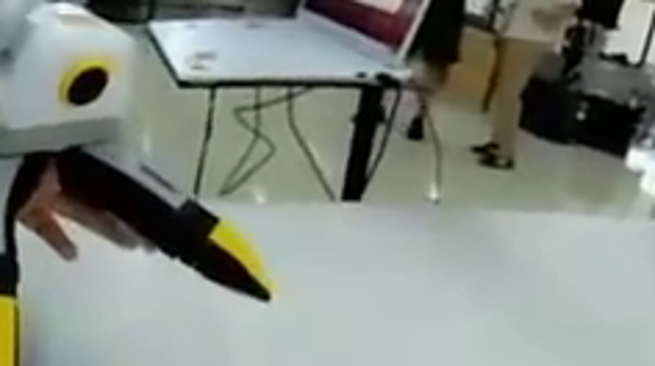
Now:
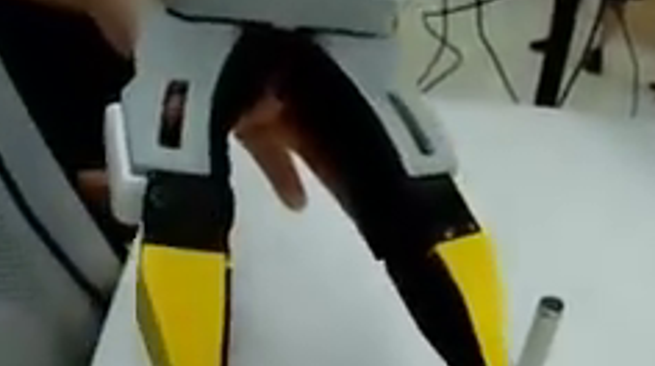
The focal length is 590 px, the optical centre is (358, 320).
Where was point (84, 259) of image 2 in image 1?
out of view
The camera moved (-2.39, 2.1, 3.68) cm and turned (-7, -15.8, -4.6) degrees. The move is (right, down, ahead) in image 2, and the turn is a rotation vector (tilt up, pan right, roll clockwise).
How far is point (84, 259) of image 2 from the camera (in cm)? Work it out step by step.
In image 1: out of view, so can't triangulate
Depth by eye ~ 30.2 cm
